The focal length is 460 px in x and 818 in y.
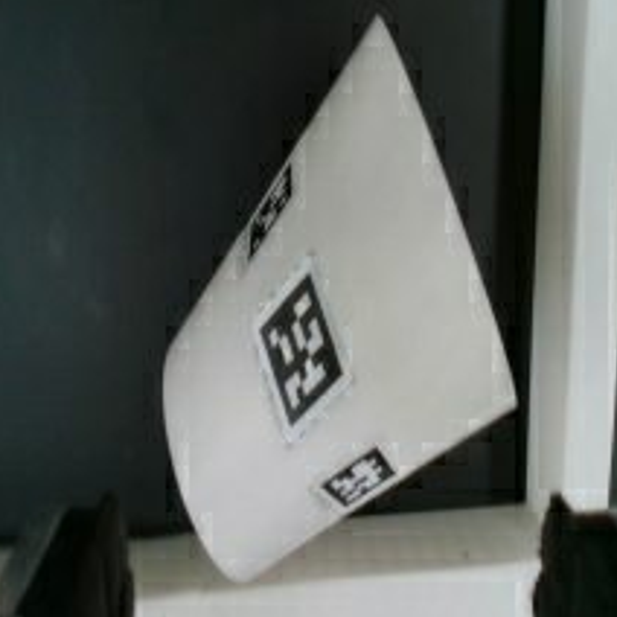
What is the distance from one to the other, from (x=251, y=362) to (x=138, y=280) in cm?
8.2

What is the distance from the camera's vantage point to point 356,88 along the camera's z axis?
0.449 feet

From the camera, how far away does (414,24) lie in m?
0.20

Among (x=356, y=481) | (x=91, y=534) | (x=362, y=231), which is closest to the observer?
(x=91, y=534)

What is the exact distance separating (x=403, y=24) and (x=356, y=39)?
20 mm

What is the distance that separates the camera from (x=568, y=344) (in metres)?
0.18

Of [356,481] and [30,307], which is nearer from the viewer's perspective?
[356,481]

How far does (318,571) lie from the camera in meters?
0.19

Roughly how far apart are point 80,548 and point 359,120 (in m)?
0.09

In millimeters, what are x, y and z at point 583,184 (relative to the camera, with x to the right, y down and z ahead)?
(104, -26, 175)

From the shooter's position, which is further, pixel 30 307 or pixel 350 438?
pixel 30 307

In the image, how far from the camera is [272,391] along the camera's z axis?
0.470ft

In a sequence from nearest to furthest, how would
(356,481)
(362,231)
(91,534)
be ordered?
(91,534) → (362,231) → (356,481)

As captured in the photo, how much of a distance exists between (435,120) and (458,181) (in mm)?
19

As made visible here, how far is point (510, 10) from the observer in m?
0.20

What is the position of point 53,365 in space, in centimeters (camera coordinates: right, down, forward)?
(-11.3, 1.4, 20.5)

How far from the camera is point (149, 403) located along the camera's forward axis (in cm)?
20.9

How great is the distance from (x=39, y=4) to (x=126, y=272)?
69 mm

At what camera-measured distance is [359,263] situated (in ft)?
0.43

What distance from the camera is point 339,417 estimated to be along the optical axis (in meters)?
0.14

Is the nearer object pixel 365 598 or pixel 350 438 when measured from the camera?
pixel 350 438

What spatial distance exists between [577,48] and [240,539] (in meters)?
0.16

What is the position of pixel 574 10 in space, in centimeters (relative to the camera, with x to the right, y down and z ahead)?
(10.0, -6.3, 17.3)
